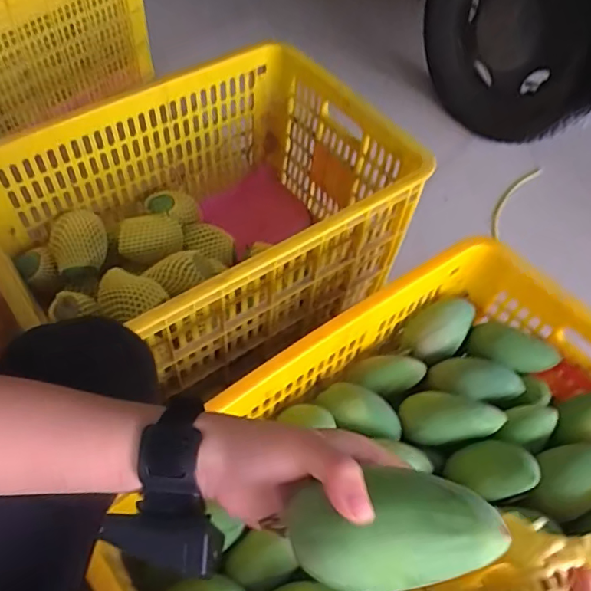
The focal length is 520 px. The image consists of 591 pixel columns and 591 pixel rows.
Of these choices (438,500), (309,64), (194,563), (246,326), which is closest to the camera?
(438,500)

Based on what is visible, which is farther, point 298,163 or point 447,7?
point 447,7

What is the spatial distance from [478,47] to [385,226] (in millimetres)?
684

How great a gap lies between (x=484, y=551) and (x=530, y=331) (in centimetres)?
50.0

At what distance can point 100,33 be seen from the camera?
112.0 cm

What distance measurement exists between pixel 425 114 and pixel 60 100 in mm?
855

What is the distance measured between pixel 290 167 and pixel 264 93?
0.478 ft

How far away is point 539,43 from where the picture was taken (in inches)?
43.81

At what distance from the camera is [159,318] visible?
0.585 metres

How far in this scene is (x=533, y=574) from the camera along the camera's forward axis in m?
0.257

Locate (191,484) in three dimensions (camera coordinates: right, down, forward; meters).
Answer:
(-0.063, 0.114, 0.301)

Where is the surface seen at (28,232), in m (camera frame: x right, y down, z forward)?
(-0.437, -0.100, 0.829)

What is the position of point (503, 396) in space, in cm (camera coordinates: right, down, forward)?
(24.1, 12.2, 62.9)

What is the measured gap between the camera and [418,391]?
2.143 feet

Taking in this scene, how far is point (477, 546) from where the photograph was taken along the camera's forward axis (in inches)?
9.59

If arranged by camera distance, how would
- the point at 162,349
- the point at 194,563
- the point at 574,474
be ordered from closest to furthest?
the point at 194,563, the point at 574,474, the point at 162,349

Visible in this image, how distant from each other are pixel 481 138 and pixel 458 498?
110.4 cm

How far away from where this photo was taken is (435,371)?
66.6cm

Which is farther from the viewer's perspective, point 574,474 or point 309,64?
point 309,64

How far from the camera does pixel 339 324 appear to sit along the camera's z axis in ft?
1.944

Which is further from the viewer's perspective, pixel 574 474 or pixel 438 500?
pixel 574 474

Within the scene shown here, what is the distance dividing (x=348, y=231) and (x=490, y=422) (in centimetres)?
30.3

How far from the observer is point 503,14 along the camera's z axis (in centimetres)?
116.7
